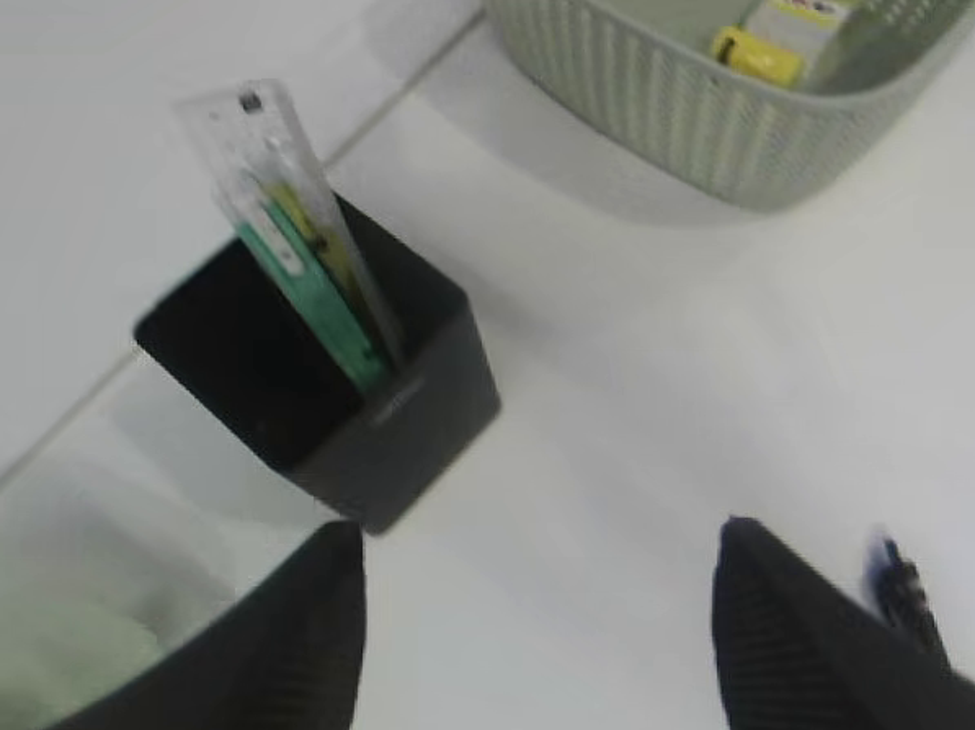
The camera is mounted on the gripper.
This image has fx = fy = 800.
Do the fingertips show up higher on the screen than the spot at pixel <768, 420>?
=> No.
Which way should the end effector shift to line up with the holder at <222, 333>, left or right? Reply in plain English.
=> left
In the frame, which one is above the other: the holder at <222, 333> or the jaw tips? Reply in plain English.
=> The holder at <222, 333> appears above the jaw tips in the frame.
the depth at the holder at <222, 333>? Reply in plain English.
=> I'd say 25.6 centimetres.
